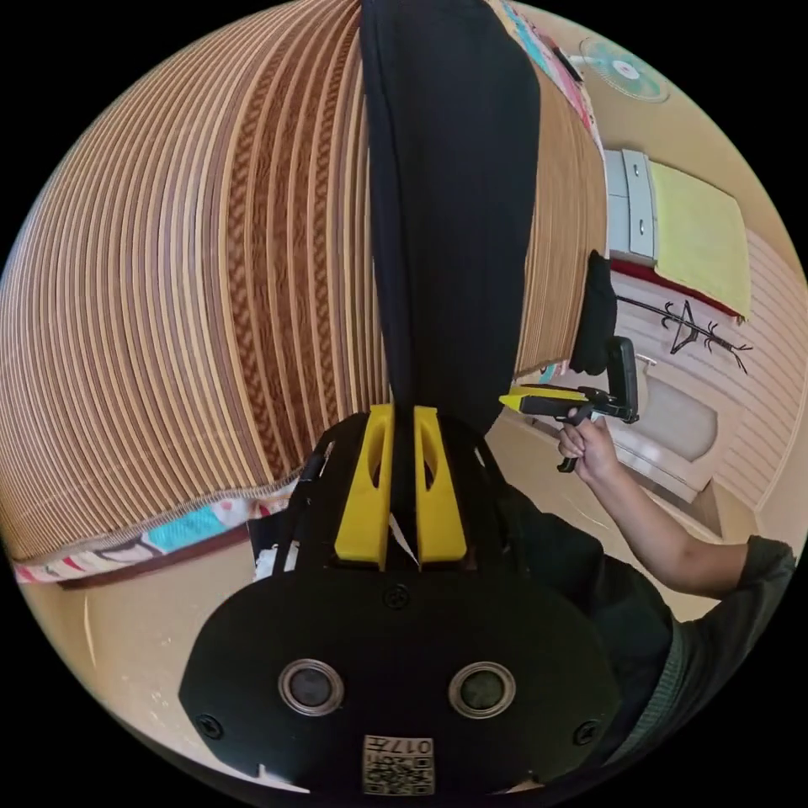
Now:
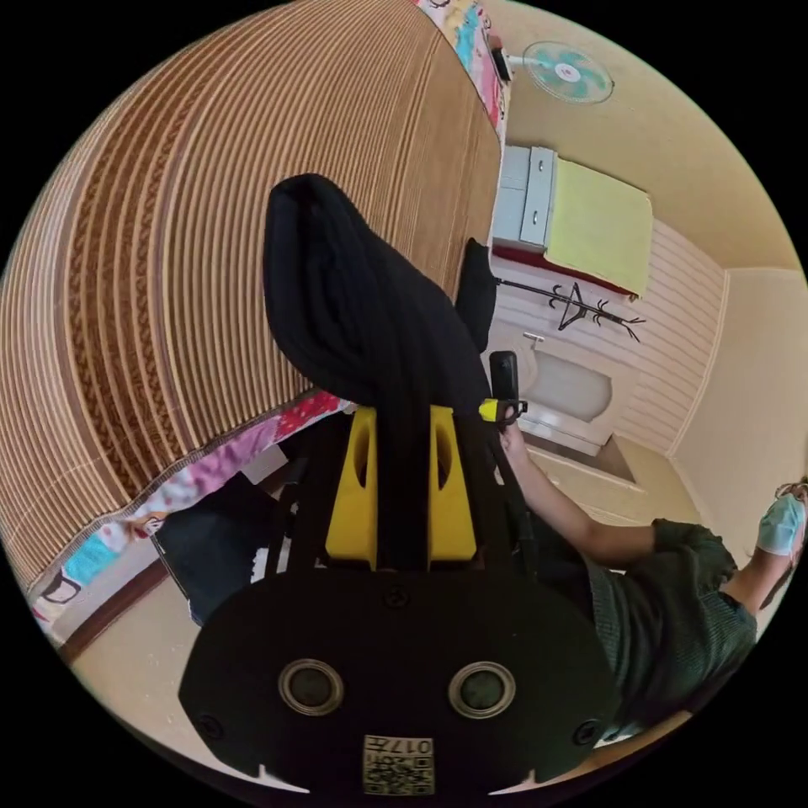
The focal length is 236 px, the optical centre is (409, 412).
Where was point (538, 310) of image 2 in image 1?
[651, 329]
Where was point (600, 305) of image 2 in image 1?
[711, 328]
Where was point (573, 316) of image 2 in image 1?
[685, 339]
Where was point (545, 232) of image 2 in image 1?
[653, 243]
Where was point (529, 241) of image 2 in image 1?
[639, 252]
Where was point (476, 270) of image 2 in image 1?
[600, 284]
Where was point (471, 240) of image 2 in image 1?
[593, 252]
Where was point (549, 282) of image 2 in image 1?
[661, 299]
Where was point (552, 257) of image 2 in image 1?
[663, 272]
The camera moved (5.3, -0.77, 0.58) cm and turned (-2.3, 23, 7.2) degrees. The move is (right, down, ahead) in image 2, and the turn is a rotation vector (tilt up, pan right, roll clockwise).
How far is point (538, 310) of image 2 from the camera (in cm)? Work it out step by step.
Same point in image 1: (651, 329)
Lens distortion: too large to triangulate
Estimated depth ≈ 158.3 cm
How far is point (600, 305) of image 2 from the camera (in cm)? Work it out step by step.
Same point in image 1: (711, 328)
Lens distortion: too large to triangulate
Estimated depth ≈ 127.8 cm
